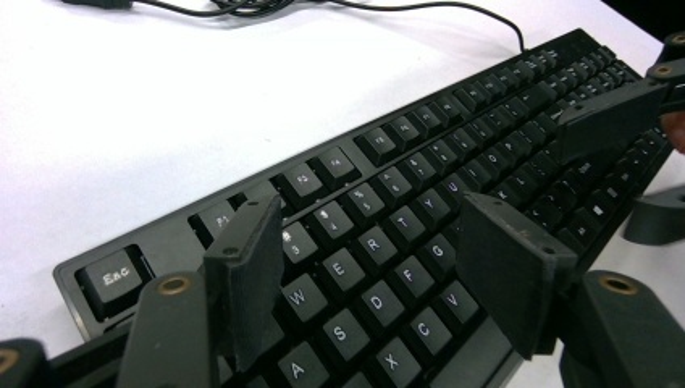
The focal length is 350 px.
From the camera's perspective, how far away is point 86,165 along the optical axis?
150mm

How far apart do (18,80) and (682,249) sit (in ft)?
1.292

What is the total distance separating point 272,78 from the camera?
0.210 m

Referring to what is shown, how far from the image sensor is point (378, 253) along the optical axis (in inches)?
5.66

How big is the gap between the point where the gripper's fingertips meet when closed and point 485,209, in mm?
36

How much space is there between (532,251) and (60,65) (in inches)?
8.64

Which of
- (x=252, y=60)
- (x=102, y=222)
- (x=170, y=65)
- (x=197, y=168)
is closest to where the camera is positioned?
(x=102, y=222)

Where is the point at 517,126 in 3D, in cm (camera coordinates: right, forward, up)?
(11.1, 22.2, 4.3)

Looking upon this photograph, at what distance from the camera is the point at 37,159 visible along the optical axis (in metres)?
0.145

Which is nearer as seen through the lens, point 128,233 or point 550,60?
point 128,233

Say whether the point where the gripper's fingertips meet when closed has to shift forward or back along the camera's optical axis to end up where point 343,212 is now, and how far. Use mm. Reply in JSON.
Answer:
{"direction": "forward", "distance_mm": 34}

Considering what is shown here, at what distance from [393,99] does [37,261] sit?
198 millimetres

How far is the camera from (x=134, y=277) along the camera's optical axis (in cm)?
11.3

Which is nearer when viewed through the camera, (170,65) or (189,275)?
(189,275)

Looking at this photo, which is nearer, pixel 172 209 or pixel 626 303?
pixel 626 303

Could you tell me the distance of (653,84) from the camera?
14.3cm

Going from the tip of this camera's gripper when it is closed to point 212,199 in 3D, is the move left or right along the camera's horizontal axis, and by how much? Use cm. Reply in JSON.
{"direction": "left", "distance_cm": 6.0}

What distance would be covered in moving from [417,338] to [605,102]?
12.3 centimetres

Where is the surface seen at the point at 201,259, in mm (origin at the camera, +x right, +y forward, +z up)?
(-51, 126, -23)

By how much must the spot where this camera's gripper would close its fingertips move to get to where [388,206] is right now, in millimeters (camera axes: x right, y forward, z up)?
(11, 47, 2)

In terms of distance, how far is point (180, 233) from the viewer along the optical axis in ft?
0.418

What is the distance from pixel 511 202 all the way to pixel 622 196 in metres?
0.090

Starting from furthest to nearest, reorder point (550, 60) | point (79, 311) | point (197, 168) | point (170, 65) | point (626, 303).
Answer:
1. point (550, 60)
2. point (170, 65)
3. point (197, 168)
4. point (79, 311)
5. point (626, 303)

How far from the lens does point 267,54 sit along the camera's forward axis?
0.220m

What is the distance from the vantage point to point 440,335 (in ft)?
0.440

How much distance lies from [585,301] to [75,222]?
167 millimetres

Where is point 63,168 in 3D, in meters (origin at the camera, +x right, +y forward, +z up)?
(-0.117, 0.146, 0.011)
